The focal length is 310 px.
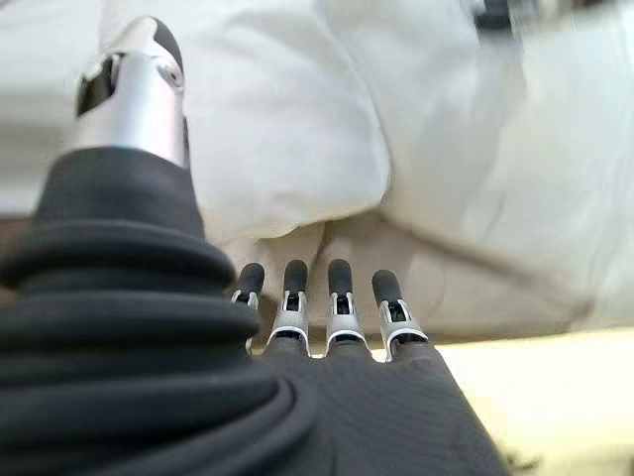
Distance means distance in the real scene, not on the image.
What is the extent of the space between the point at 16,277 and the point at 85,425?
0.025 meters

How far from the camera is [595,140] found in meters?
0.328

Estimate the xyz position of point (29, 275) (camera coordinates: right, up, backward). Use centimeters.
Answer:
(-4.2, -0.9, -5.0)

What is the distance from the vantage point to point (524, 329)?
42.9cm

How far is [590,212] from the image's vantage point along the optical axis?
33.5 centimetres

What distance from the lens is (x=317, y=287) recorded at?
1.278 ft

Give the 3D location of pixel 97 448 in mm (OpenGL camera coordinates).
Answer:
(-27, -32, -44)

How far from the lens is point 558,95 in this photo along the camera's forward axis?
13.28 inches

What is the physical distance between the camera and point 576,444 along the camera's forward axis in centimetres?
48.2

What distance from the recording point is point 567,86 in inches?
13.32

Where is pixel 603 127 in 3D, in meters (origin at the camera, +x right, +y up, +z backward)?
(0.318, 0.093, -0.330)

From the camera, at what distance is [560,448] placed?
0.479m

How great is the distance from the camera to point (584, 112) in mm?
332
